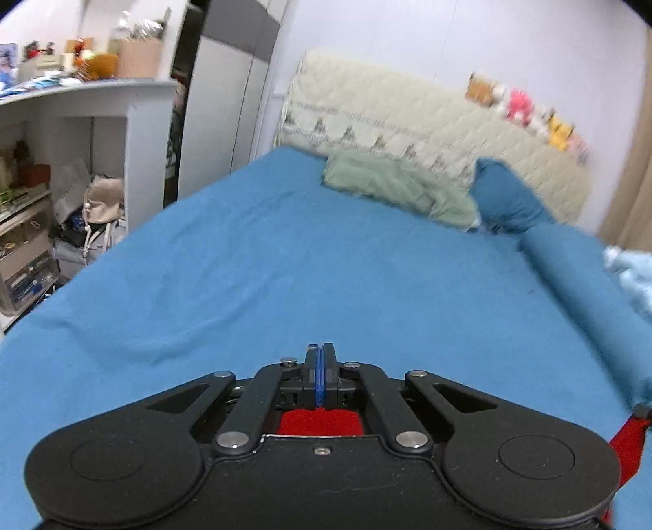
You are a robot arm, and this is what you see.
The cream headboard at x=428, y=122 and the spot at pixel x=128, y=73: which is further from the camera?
the cream headboard at x=428, y=122

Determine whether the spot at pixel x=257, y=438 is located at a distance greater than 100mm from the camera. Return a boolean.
false

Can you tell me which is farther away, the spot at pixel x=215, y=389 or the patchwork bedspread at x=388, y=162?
no patchwork bedspread in view

